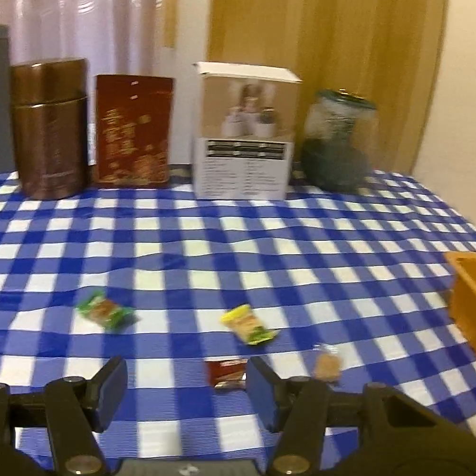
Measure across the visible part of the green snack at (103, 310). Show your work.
True size ≈ 3.9 cm
Opposite edges: (86, 301), (125, 323)
Size in the image = √((125 - 86)² + (323 - 301)²) = 45 px
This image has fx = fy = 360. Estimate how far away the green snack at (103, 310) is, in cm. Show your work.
Depth = focal length · true size / size in the image = 360 · 3.9 / 45 = 31.2 cm
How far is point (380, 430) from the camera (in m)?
0.066
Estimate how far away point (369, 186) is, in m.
0.591
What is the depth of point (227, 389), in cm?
25.5
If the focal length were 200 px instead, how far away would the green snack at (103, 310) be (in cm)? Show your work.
Depth = focal length · true size / size in the image = 200 · 3.9 / 45 = 17.3 cm
